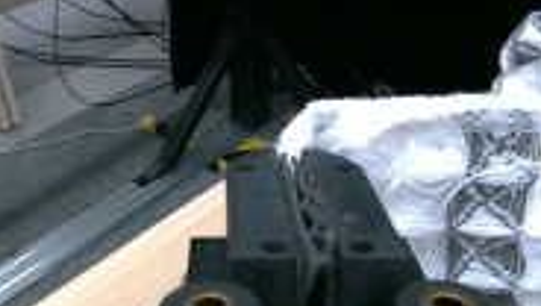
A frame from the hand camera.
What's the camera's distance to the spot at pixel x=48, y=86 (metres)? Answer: 1.830
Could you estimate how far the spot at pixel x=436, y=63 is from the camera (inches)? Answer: 48.5
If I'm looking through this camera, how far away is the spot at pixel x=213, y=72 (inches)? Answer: 59.0
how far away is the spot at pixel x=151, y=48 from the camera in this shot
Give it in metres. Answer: 2.001
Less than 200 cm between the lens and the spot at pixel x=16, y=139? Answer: yes
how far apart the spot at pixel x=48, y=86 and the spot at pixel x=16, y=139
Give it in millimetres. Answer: 245
